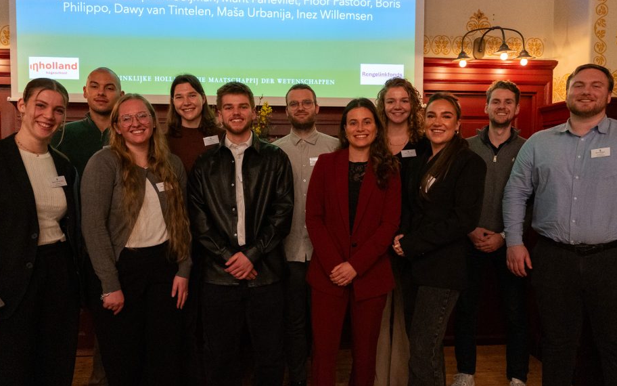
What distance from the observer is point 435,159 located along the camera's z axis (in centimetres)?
228

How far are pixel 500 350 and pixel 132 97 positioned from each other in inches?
129

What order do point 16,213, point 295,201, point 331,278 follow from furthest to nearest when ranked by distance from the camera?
point 295,201
point 331,278
point 16,213

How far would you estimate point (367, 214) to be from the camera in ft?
7.47

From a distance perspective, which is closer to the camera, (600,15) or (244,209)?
(244,209)

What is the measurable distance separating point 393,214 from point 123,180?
50.0 inches

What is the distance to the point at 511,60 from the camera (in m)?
3.91

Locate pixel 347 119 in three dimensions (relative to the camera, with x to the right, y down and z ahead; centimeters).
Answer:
(20, -37, 236)

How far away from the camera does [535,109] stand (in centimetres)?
395

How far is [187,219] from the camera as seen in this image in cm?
227

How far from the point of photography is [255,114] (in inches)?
102

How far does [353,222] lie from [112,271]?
113 centimetres

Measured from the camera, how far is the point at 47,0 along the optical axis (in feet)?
11.4

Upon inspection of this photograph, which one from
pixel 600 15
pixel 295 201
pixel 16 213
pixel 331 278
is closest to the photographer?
pixel 16 213

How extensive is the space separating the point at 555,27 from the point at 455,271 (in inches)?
115

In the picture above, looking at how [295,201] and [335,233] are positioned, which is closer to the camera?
[335,233]

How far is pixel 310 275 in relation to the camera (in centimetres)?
237

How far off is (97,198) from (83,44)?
2.05 metres

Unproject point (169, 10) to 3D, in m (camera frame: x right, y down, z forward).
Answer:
(-1.06, -1.39, 3.59)

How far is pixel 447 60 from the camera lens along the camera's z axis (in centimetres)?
389

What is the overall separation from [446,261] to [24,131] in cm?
197

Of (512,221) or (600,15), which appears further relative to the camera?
(600,15)

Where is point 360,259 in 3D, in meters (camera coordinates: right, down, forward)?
(0.25, 0.32, 2.22)
